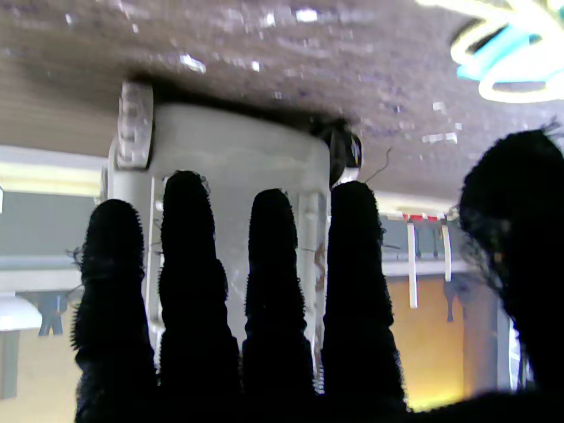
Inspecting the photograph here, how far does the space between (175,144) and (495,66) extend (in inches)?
7.07

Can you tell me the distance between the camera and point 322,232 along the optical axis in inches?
10.62

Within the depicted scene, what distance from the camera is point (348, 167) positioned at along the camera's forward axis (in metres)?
0.283

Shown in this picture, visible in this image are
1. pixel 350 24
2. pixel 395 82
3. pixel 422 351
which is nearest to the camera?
pixel 350 24

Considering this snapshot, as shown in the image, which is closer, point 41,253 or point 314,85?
point 314,85

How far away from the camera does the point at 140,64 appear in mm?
180

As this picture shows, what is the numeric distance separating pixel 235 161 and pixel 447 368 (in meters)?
0.743

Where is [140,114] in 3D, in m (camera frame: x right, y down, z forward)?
(-0.083, -0.057, 0.180)

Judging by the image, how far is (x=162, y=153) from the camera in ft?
0.631

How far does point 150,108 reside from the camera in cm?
18.5

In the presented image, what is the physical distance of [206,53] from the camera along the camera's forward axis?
167 millimetres

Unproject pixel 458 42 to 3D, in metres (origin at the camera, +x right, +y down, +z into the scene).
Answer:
(0.079, -0.076, 0.156)

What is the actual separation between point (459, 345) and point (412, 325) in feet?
0.525

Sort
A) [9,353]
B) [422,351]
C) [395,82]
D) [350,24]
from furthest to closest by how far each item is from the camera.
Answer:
[422,351]
[9,353]
[395,82]
[350,24]

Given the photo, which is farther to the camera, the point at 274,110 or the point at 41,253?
the point at 41,253

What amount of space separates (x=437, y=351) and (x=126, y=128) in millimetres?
772

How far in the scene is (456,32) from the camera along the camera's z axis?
152 mm

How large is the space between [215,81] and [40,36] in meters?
0.097

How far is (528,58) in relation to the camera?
0.169 meters

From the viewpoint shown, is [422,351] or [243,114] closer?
[243,114]

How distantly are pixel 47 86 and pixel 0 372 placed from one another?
0.387 meters

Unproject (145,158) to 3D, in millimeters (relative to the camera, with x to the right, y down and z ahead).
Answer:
(-81, -31, 182)

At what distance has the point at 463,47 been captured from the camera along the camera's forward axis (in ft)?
0.524
